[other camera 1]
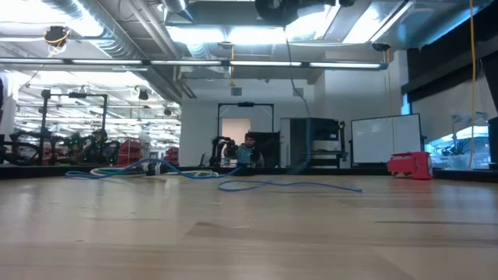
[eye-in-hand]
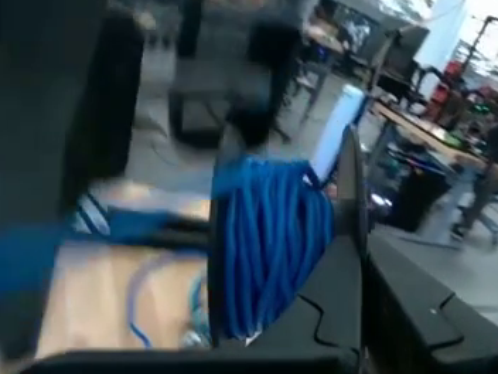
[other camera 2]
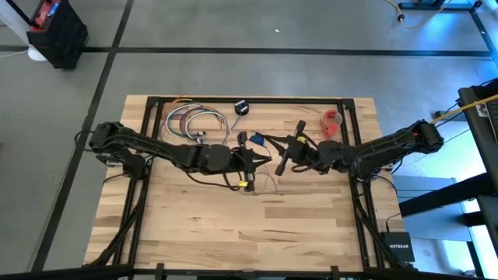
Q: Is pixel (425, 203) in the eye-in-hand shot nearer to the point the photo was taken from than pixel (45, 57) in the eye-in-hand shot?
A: No
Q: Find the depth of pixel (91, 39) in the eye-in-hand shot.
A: 104 mm
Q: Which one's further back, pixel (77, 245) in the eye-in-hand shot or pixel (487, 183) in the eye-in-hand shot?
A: Pixel (487, 183) in the eye-in-hand shot
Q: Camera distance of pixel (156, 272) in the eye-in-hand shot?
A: 599 mm
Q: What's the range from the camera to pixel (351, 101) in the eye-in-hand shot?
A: 2386 mm
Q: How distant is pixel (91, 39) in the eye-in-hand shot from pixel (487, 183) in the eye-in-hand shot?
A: 3408 mm
